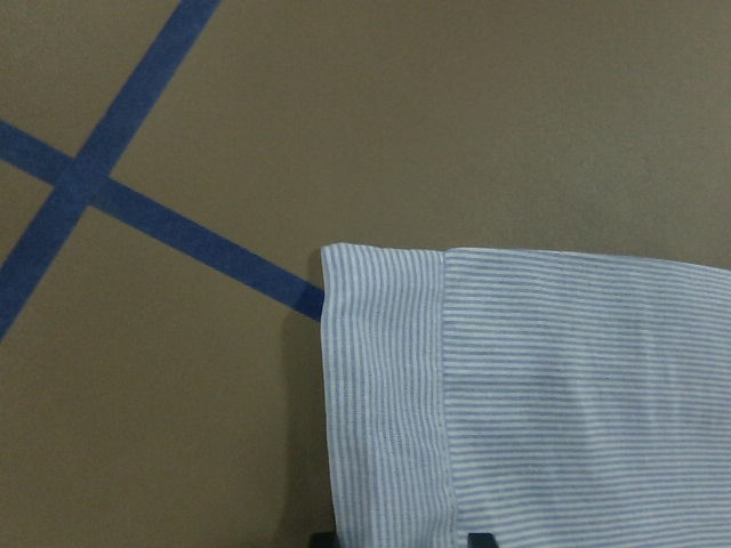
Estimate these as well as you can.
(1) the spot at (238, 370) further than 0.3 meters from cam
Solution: No
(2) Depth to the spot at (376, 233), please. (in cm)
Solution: 17.9
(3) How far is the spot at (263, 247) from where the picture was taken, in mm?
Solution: 166
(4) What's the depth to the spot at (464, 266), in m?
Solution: 0.186
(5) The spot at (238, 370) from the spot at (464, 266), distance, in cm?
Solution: 8.4
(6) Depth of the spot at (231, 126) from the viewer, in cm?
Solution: 16.7
